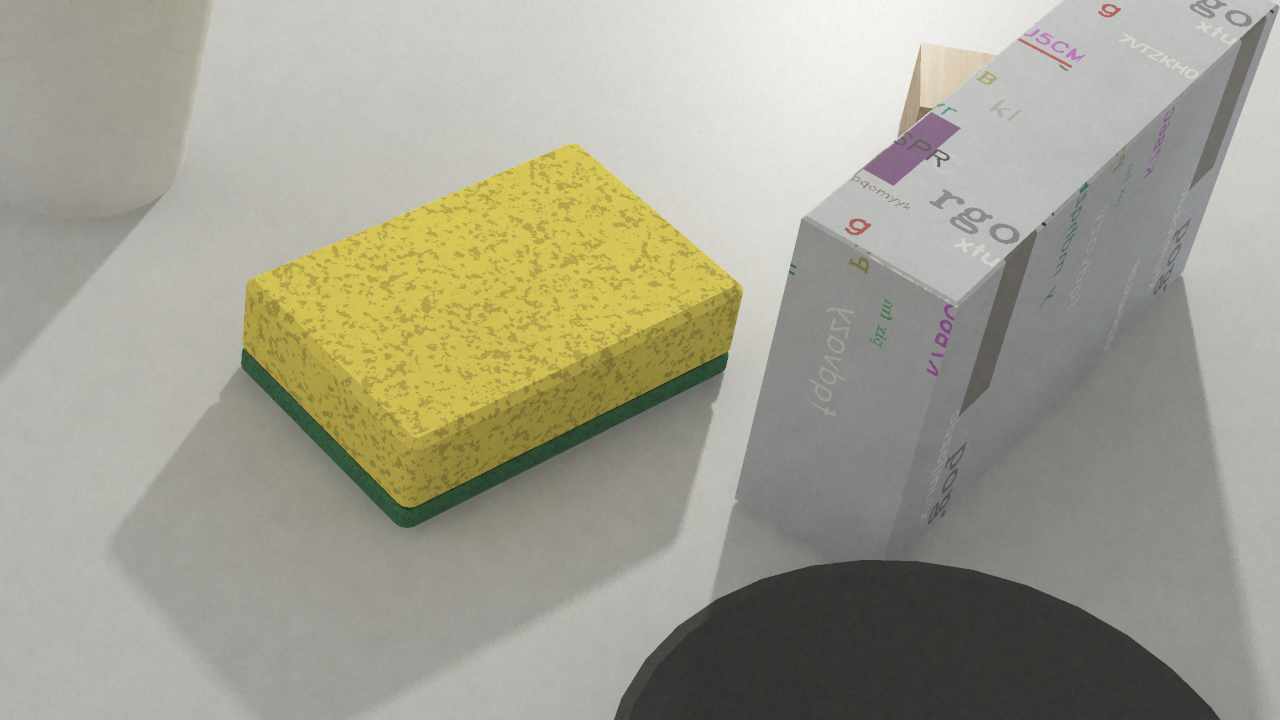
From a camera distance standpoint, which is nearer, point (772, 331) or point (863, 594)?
point (863, 594)

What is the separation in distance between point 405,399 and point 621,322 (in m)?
0.061

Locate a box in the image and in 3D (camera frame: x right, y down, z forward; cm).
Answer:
(991, 264), at (7.8, -2.1, 62.4)

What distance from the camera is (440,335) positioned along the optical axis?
674 mm

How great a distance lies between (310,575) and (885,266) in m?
0.151

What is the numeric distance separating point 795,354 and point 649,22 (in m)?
0.204

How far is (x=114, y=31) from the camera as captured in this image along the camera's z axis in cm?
68.2

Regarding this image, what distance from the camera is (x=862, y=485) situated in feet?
2.161

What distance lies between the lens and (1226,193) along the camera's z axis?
80.7cm

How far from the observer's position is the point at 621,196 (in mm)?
721

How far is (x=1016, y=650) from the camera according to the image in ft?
2.115

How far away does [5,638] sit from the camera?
62.5 centimetres

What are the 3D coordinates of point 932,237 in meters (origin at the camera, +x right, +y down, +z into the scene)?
(0.065, -0.027, 0.628)

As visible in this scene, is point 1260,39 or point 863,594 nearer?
point 863,594

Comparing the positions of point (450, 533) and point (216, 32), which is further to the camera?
point (216, 32)

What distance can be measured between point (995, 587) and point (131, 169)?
245 millimetres

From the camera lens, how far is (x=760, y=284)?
74.9cm

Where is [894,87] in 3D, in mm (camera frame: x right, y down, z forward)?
(74, -79, 821)
